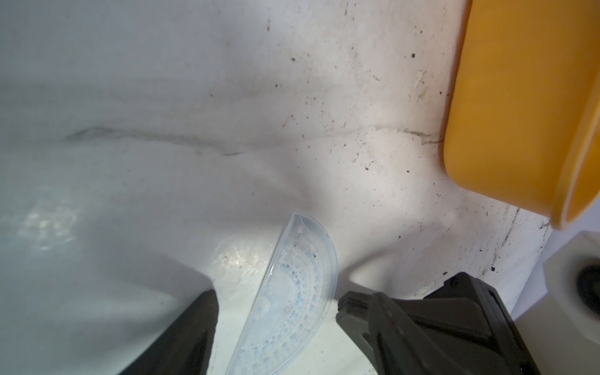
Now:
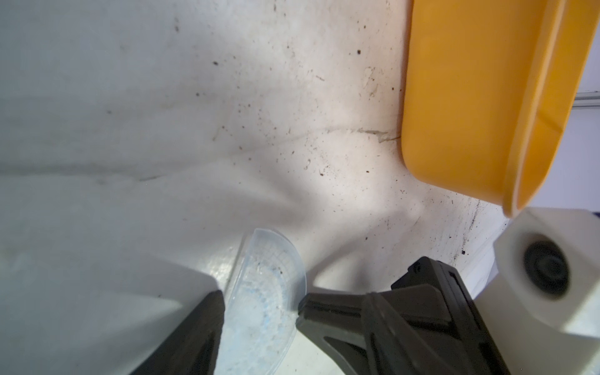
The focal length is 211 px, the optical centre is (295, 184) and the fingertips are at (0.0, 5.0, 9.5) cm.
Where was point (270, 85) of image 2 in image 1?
[333, 82]
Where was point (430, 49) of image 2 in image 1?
[481, 56]
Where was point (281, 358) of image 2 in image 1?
[311, 337]
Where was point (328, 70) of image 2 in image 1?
[384, 71]
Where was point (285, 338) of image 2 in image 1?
[316, 318]
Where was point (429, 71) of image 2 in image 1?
[478, 78]
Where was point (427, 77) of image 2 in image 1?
[476, 84]
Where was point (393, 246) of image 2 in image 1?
[424, 249]
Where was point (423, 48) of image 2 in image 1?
[474, 55]
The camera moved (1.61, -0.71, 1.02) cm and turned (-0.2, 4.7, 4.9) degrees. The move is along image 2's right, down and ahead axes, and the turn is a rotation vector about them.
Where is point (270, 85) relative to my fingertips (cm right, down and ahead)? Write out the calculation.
In image 1: (333, 82)
Lens distortion: small
Corrected for the turn = (333, 82) rotated by (0.2, -4.7, -4.9) degrees = (307, 80)
Parallax in x = 307 - 270 = 37 px
Pixels from centre = 307 - 295 = 12 px
Depth = (focal length × move right - pixels from centre × move ahead) / parallax = (211 × 1.61 - 12 × 1.02) / 37 = (339.71 - 12.24) / 37 = 327.47 / 37 = 8.9 cm
Right of the camera ≈ -1.0 cm
Down from the camera ≈ -3.9 cm
Offset = (right, down, depth) - fingertips = (-1.0, -3.9, 8.9) - (0.0, 5.0, 9.5) = (-1.0, -8.9, -0.6) cm
Between the fingers? no
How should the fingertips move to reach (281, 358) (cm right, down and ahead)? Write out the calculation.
In image 1: (311, 337)
Lens distortion: small
Corrected for the turn = (311, 337) rotated by (0.2, -4.7, -4.9) degrees = (307, 334)
Parallax in x = 307 - 281 = 26 px
Pixels from centre = 307 - 295 = 12 px
Depth = (focal length × move right - pixels from centre × move ahead) / parallax = (211 × 1.61 - 12 × 1.02) / 26 = (339.71 - 12.24) / 26 = 327.47 / 26 = 12.6 cm
Right of the camera ≈ -0.8 cm
Down from the camera ≈ 9.8 cm
Offset = (right, down, depth) - fingertips = (-0.8, 9.8, 12.6) - (0.0, 5.0, 9.5) = (-0.8, 4.8, 3.1) cm
Between the fingers? no
